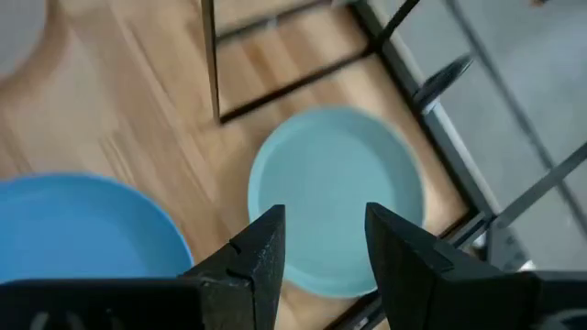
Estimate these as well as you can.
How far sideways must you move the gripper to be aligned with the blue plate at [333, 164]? 1.0 in right
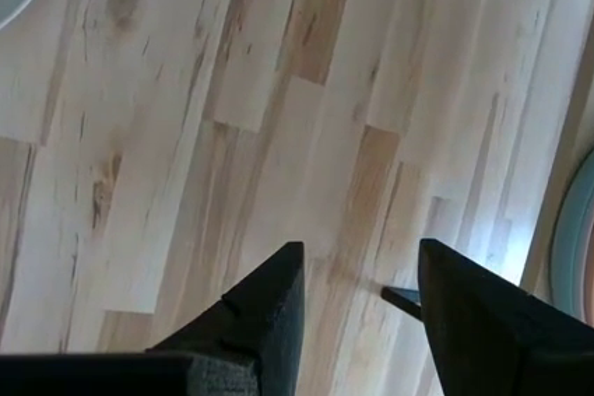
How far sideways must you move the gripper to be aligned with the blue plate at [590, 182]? 6.2 in right
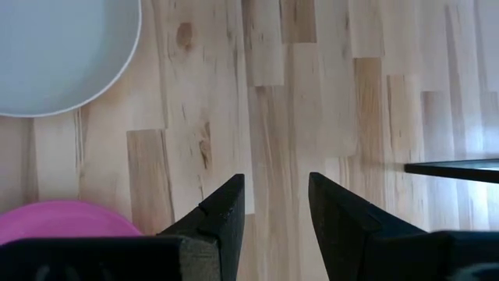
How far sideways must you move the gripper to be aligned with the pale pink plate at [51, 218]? 8.2 in left
